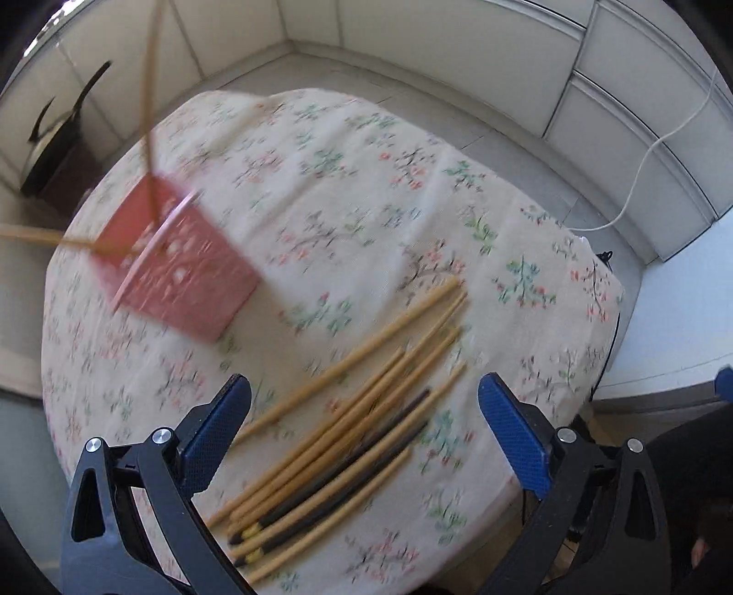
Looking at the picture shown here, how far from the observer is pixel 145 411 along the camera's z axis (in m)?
0.17

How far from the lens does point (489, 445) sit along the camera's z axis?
0.16 m

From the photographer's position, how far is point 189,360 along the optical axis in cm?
18.8

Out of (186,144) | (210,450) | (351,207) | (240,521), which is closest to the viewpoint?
(210,450)

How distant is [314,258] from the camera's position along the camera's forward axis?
0.21 meters

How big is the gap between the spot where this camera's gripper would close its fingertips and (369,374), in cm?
5.3

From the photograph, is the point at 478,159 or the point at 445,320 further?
the point at 478,159

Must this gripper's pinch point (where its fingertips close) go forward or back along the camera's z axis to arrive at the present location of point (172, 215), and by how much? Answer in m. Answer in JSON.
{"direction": "back", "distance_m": 0.022}

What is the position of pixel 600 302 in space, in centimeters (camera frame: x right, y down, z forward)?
(20.4, 0.3, 18.4)

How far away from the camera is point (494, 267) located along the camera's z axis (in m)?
0.20

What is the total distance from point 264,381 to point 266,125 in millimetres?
290

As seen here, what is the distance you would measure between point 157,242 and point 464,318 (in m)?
0.19

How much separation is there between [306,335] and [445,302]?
100 millimetres

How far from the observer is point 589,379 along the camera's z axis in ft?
0.55

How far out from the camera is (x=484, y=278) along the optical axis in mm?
199

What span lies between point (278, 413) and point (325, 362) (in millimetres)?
48

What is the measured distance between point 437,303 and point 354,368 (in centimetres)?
7.3

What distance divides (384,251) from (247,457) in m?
0.18

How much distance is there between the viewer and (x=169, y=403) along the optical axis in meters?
0.18

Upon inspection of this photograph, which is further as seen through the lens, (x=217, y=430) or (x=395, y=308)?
(x=395, y=308)

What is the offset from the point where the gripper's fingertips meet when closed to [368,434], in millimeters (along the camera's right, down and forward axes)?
(1, 52, 37)

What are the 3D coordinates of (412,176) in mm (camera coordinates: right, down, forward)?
(41, -110, 234)

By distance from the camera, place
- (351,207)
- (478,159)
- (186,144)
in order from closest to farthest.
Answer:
(351,207) < (186,144) < (478,159)

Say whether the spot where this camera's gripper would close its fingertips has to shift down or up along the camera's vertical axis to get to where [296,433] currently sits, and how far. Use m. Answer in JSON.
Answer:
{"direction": "down", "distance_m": 0.055}

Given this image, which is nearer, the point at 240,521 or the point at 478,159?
the point at 240,521

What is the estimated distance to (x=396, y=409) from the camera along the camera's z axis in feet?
0.56

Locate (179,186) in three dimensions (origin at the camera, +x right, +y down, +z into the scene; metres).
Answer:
(-0.098, -0.059, 0.115)
